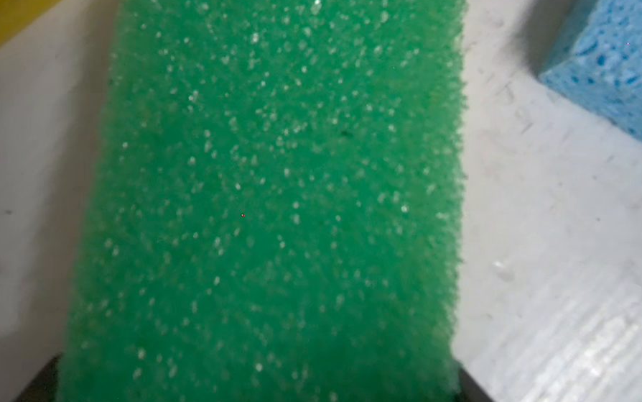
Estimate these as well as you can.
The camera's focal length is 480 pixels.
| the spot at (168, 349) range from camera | 84mm |
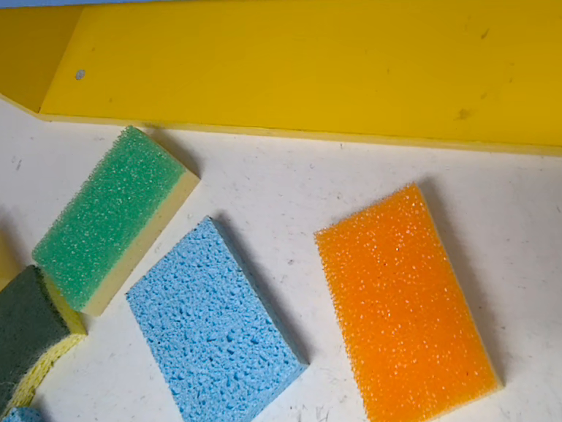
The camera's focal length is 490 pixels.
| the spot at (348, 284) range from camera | 279mm |
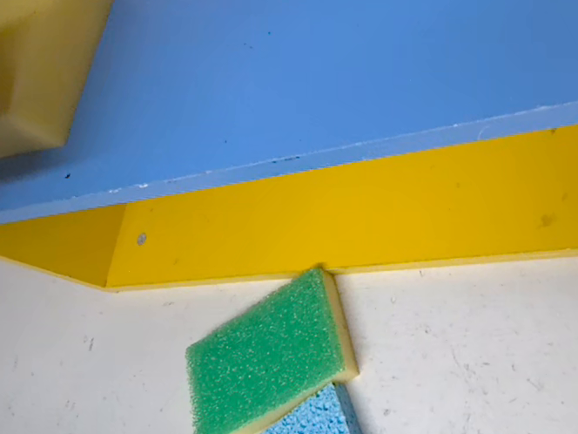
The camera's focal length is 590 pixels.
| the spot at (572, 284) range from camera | 289mm |
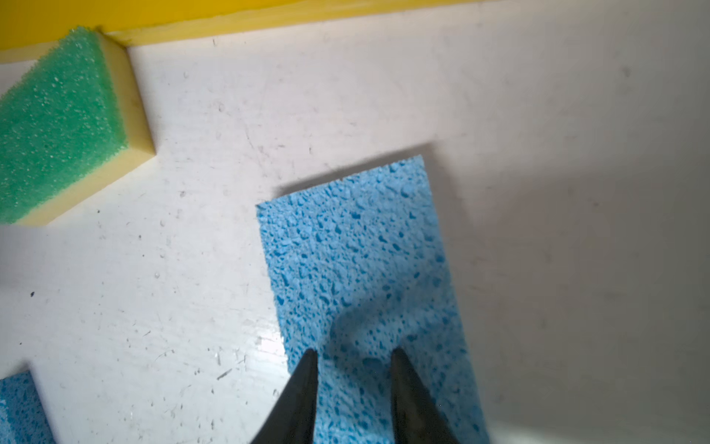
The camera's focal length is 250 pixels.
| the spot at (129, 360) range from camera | 152mm |
